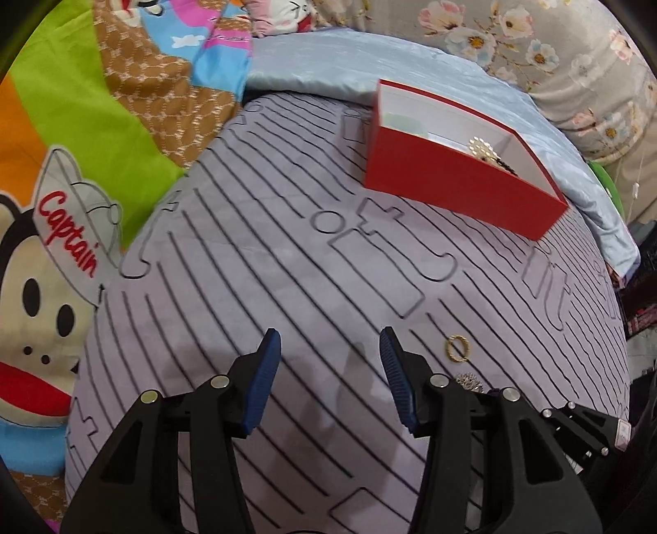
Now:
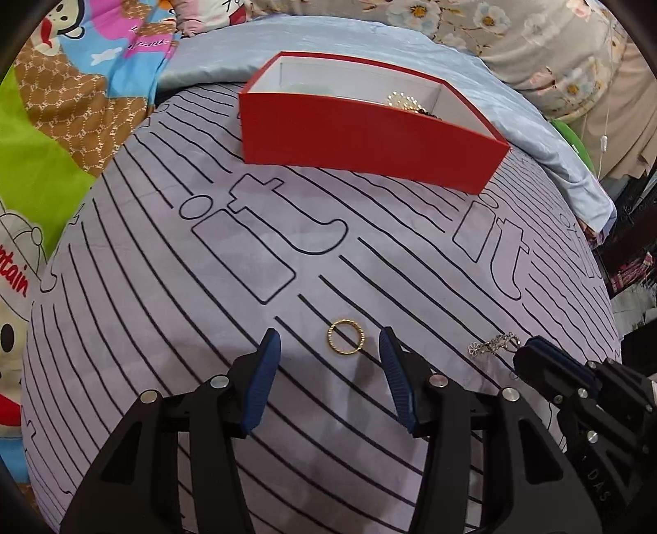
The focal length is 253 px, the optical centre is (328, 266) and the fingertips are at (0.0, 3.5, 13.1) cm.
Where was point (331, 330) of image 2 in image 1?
[448, 343]
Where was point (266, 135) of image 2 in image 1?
[392, 168]
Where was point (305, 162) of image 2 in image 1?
[415, 196]
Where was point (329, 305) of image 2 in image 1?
[447, 323]
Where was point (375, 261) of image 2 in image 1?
[474, 291]
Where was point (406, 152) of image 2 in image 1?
[495, 202]
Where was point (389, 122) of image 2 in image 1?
[484, 176]
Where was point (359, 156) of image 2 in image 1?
[461, 200]
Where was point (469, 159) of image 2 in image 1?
[535, 213]
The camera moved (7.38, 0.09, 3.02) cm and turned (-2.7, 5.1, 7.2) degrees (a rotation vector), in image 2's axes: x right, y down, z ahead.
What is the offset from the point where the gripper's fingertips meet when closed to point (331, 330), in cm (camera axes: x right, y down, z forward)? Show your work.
Same point in image 1: (448, 343)
Lens distortion: too large to triangulate
Depth ≈ 13.6 cm
Right of the camera = (x - centre x) · depth / focal length = (331 - 328) · 13.6 / 253 = 0.2 cm
Down from the camera = (y - centre y) · depth / focal length = (330 - 266) · 13.6 / 253 = 3.4 cm
Offset = (right, down, depth) - fingertips = (0.2, 3.4, 13.6) - (0.0, 3.5, 13.1) = (0.2, -0.1, 0.5) cm
Between the fingers? maybe
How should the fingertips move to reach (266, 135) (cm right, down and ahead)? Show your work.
Same point in image 1: (392, 168)
Lens distortion: too large to triangulate
Depth ≈ 17.2 cm
Right of the camera ≈ -4.8 cm
Down from the camera ≈ -10.1 cm
Offset = (right, down, depth) - fingertips = (-4.8, -10.1, 17.2) - (0.0, 3.5, 13.1) = (-4.8, -13.6, 4.1) cm
Between the fingers? no
